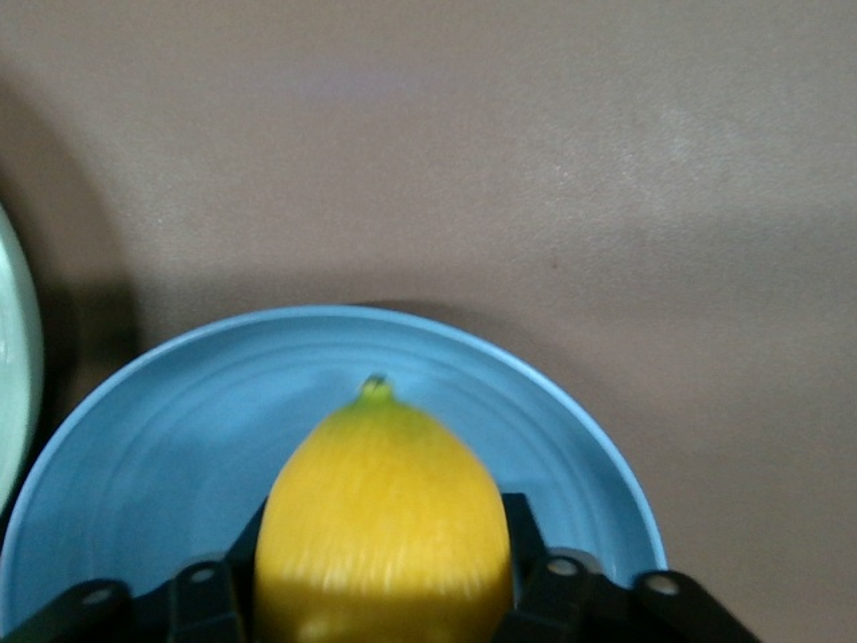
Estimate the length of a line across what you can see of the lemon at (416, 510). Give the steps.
Actual span ≈ 5.6 cm
Endpoints: (265, 510), (502, 510)
Span in pixels = 502 - 265 = 237 px
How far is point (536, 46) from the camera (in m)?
0.153
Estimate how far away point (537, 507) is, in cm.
16.0
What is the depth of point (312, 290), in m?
0.163
